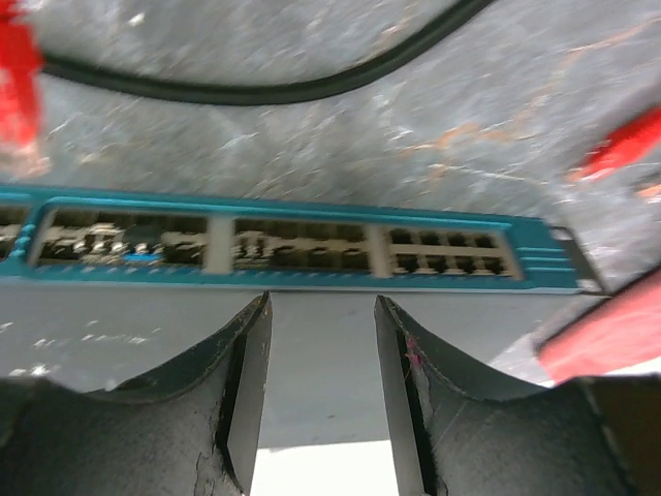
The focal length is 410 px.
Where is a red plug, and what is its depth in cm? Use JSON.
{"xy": [636, 138], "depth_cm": 15.8}
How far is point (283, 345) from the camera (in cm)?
19.8
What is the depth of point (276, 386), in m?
0.245
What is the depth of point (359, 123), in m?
0.151
